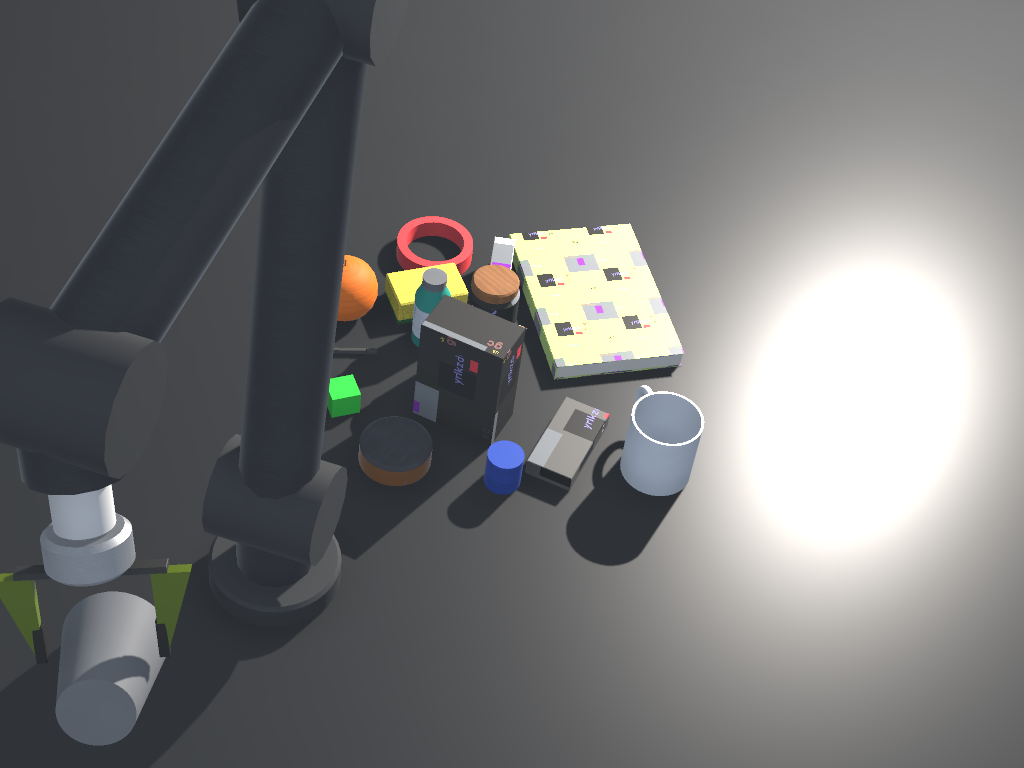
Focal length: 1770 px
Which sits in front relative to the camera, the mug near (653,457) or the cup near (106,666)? I'd say the cup.
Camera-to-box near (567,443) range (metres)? Around 2.10 m.
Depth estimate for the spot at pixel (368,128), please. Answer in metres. Depth: 2.50 m.
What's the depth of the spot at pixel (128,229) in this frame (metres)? I'd estimate 1.36 m.
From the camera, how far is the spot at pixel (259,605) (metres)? The camera is 1.88 m from the spot at pixel (259,605).
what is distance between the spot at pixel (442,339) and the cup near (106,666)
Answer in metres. About 0.72 m, straight-line.
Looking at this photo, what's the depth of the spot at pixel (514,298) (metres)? Roughly 2.13 m.
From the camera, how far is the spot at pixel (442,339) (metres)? Roughly 2.03 m.
